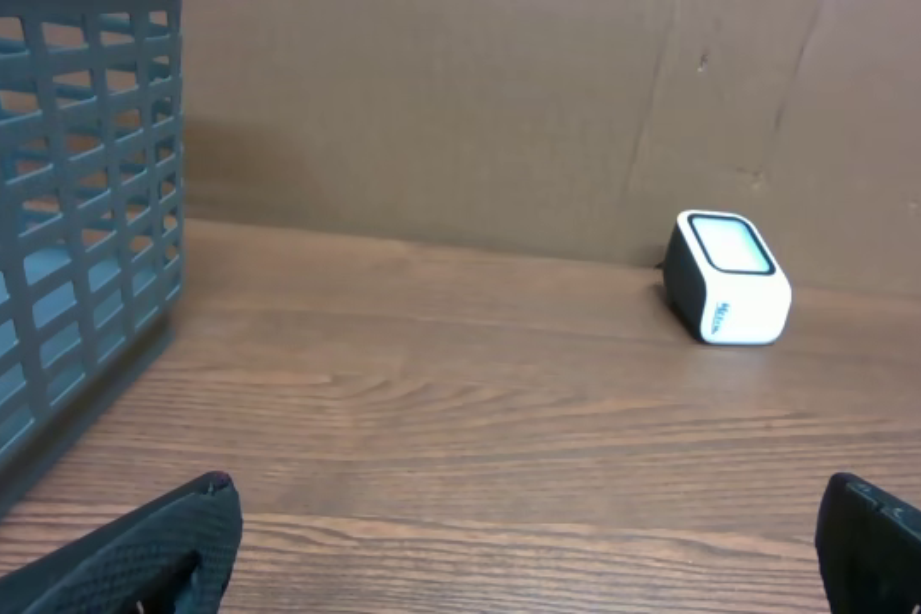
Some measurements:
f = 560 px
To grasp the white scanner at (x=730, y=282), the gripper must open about 4.7 in.
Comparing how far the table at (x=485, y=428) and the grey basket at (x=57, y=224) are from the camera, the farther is the table.
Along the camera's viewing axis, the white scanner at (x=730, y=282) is 19.4 in out.
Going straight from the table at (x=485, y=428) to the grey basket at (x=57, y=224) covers 10.0 in.
